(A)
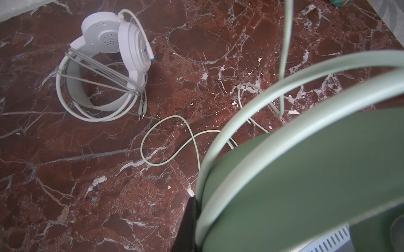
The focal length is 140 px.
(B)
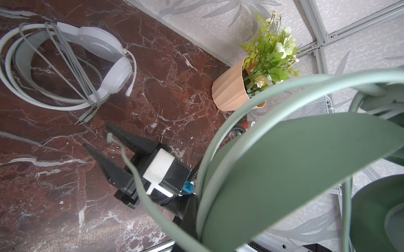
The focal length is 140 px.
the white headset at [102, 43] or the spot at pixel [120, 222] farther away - the spot at pixel [120, 222]
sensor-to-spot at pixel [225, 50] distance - 72.3 centimetres
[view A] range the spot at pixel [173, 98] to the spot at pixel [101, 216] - 29.2 centimetres
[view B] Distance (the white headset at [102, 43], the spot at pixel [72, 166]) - 27.4 centimetres
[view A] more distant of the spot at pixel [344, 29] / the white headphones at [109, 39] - the spot at pixel [344, 29]
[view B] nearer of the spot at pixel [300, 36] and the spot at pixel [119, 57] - the spot at pixel [119, 57]
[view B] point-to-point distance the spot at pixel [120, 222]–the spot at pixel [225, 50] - 76.7 centimetres
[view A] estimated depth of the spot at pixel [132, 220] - 30.5 centimetres
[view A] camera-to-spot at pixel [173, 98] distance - 35.5 centimetres
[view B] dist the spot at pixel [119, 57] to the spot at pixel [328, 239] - 99.5 centimetres
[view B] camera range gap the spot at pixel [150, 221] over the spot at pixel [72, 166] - 9.3 centimetres
